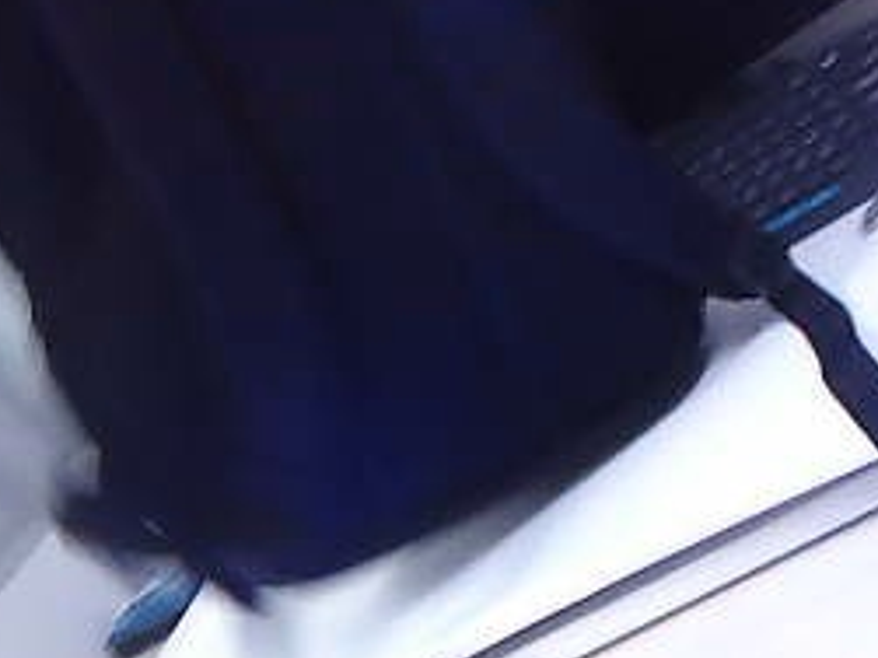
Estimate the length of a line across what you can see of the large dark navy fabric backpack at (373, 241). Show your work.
Actual size ≈ 31.7 cm
Edges: (99, 451), (592, 76)
Apparent size = √((592 − 99)² + (451 − 76)²) = 619 px
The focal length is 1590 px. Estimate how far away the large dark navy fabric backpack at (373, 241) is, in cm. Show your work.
Distance = focal length × actual size ÷ apparent size = 1590 × 31.7 ÷ 619 = 81.4 cm
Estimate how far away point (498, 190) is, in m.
0.773
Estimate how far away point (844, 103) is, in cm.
98.3
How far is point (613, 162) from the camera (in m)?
0.737
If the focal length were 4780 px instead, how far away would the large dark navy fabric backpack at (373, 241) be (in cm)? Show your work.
Distance = focal length × actual size ÷ apparent size = 4780 × 31.7 ÷ 619 = 244.8 cm
